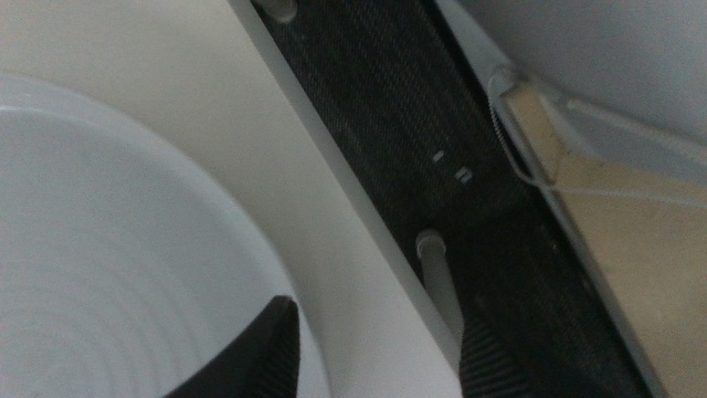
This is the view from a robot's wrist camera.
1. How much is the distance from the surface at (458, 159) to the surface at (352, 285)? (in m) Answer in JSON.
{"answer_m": 0.703}
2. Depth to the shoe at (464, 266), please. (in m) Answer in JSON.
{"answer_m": null}
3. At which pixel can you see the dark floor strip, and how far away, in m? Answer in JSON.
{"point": [409, 100], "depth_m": 0.810}
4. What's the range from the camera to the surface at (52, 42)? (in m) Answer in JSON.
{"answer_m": 0.143}
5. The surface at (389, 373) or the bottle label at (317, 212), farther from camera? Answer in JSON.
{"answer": null}
